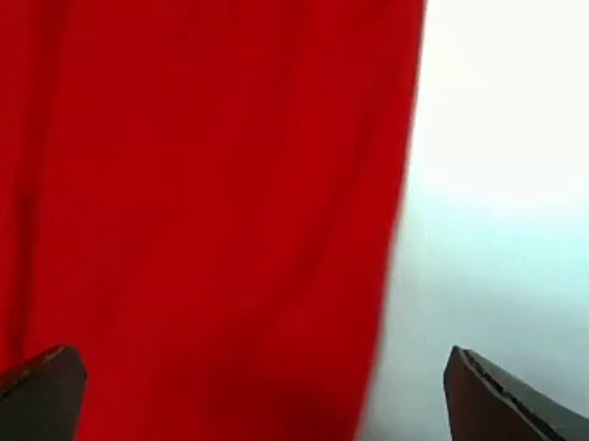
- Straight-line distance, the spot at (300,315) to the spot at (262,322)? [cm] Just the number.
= 1.5
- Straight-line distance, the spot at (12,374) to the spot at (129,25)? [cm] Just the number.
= 16.6
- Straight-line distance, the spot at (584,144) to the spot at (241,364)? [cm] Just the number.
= 13.7
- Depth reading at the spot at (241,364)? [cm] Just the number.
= 24.5
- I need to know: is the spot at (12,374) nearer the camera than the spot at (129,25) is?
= yep
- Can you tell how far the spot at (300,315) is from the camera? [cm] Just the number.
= 23.7
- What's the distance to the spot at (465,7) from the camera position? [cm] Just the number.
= 22.5
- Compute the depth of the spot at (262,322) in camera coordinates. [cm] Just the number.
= 24.1
